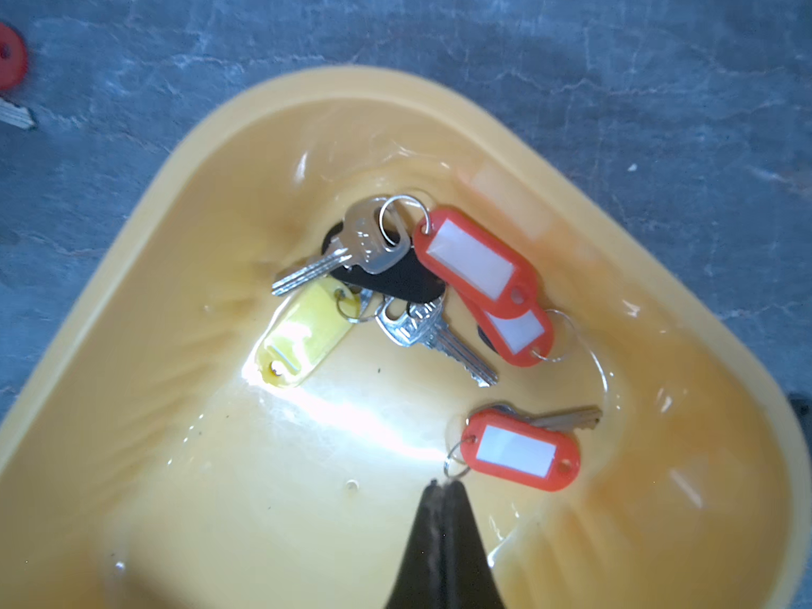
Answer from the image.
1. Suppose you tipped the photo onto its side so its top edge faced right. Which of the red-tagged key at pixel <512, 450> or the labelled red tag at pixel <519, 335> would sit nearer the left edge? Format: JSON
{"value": "the red-tagged key"}
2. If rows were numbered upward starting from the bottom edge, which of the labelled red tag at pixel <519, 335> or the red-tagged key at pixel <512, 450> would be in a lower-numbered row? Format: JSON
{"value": "the red-tagged key"}
